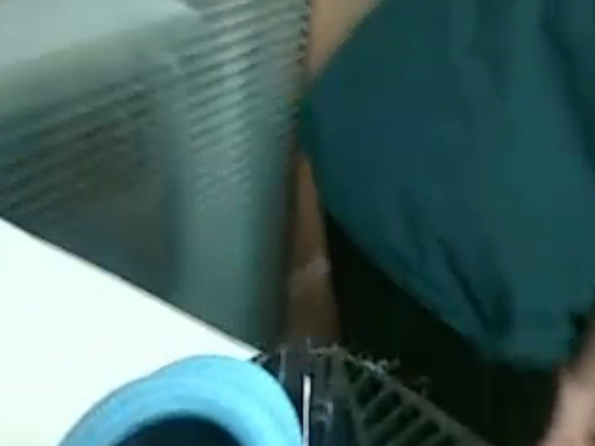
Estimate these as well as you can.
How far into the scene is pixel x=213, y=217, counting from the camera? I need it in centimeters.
About 122.1 cm
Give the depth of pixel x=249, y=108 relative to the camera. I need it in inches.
About 46.5 in
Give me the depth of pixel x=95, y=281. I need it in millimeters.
About 625 mm
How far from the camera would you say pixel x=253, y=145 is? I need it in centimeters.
About 122.0 cm
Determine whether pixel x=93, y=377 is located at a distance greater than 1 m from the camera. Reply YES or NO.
NO
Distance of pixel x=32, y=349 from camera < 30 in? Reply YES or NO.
YES
